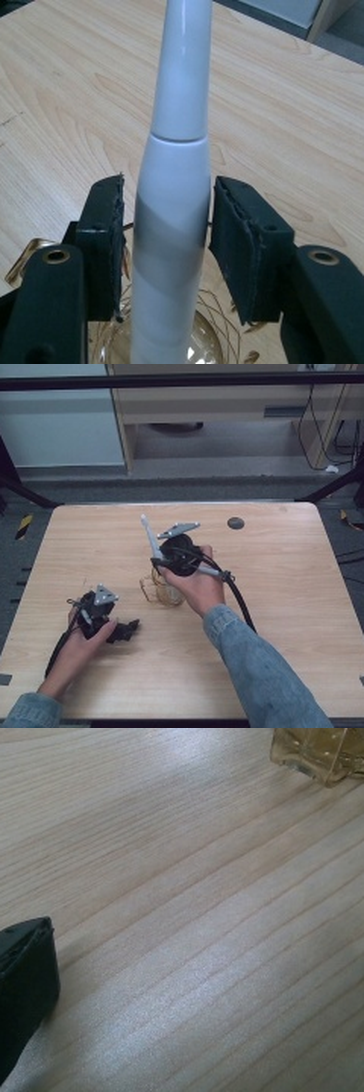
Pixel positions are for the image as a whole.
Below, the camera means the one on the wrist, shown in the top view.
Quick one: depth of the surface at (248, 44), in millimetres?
It's about 351 millimetres away.

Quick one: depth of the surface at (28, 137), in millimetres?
It's about 264 millimetres away.

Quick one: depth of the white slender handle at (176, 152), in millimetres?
It's about 83 millimetres away.

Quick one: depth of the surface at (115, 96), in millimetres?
It's about 296 millimetres away.

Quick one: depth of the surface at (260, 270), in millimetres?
It's about 75 millimetres away.

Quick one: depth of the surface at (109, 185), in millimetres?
It's about 94 millimetres away.

